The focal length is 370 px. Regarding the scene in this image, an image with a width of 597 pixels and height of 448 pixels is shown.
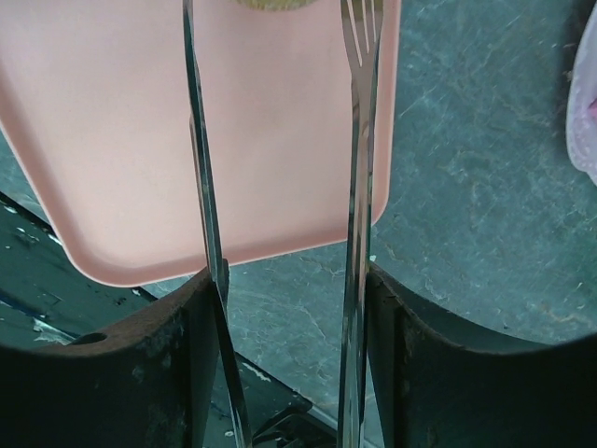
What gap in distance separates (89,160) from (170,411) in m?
0.182

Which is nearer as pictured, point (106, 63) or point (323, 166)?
point (106, 63)

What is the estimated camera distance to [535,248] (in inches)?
14.48

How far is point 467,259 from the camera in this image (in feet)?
1.147

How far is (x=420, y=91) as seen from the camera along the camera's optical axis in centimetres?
24.9

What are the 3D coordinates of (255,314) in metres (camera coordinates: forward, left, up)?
(0.315, 0.036, -0.076)

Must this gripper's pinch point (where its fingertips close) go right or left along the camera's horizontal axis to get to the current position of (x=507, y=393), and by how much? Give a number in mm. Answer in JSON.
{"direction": "right", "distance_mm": 32}

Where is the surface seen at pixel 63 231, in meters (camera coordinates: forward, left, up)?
(0.224, 0.144, -0.004)

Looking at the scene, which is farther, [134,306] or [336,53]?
[134,306]

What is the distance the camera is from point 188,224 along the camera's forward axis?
253 mm

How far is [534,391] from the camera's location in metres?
0.046

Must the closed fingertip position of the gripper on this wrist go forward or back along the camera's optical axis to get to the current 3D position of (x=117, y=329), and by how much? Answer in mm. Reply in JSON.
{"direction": "back", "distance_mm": 67}

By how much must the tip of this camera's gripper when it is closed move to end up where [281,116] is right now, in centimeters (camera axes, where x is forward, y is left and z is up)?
(8.2, 0.8, 8.6)

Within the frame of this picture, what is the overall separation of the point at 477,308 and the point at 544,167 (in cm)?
16.3

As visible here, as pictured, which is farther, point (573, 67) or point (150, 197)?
point (573, 67)

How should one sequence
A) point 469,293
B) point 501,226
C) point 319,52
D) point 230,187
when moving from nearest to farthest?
point 319,52, point 230,187, point 501,226, point 469,293

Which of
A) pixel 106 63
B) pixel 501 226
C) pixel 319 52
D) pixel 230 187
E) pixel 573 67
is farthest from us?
pixel 501 226

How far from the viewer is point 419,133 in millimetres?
266

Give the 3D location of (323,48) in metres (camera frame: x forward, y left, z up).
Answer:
(0.216, -0.016, 0.105)

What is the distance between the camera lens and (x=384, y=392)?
10.8 cm

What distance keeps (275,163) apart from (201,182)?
0.051 m

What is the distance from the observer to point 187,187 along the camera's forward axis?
239mm

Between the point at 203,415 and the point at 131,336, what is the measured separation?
0.169 feet

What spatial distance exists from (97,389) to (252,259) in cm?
21.5

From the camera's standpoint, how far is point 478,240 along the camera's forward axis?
339 millimetres

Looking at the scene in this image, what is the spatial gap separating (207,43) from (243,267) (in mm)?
159

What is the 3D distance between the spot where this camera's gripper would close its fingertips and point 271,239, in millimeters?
127
